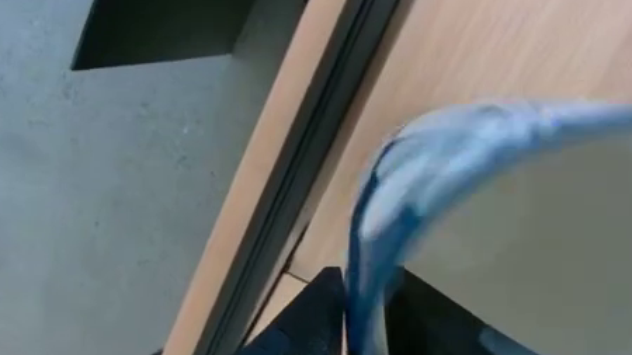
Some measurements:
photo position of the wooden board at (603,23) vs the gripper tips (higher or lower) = higher
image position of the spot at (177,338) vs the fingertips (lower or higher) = lower
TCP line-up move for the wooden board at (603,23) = 9 cm to the right; 6 cm up
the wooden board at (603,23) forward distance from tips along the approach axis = 7 cm
